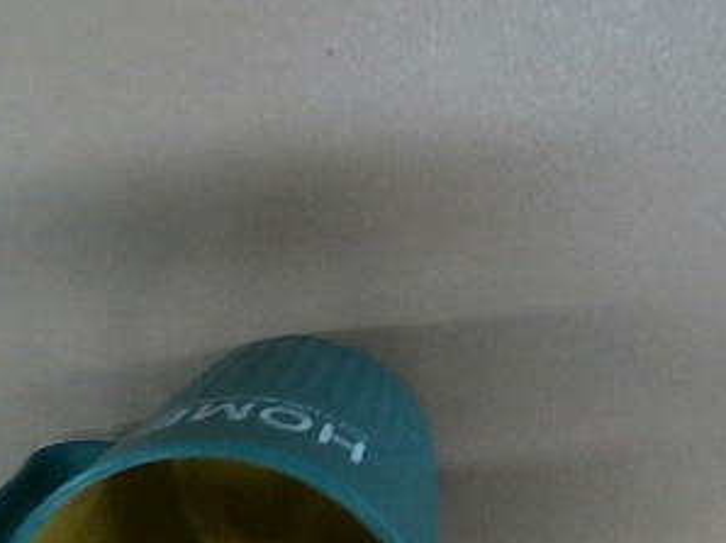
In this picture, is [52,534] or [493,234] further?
[493,234]

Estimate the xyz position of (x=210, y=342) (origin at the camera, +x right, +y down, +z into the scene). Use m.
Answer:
(-0.041, 0.020, 0.263)

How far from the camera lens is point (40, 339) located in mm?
266

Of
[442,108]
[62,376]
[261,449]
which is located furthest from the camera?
[62,376]

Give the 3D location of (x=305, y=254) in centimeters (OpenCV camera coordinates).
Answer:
(-1.5, -0.4, 25.6)

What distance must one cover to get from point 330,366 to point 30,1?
0.395ft

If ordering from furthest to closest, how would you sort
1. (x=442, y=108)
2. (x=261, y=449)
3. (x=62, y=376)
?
(x=62, y=376)
(x=442, y=108)
(x=261, y=449)

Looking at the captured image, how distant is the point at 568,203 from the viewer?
24.8cm

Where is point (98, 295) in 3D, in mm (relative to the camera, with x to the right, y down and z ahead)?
(-70, 7, 263)

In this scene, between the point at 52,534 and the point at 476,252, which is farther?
the point at 476,252

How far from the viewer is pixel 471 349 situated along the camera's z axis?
25.7cm

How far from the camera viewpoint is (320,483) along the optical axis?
0.174 metres

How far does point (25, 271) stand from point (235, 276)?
0.056m

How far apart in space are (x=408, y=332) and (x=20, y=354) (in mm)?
106

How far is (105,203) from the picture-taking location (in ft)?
0.849

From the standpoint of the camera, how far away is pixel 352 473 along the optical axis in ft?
0.591

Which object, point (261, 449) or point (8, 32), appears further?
point (8, 32)

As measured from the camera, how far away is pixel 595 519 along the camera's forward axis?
26.2 cm

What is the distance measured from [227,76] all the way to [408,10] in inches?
1.95

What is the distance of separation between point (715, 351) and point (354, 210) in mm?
106

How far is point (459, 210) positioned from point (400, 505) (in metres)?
0.091

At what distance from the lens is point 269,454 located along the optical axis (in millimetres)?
176

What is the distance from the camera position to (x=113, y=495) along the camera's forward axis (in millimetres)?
232
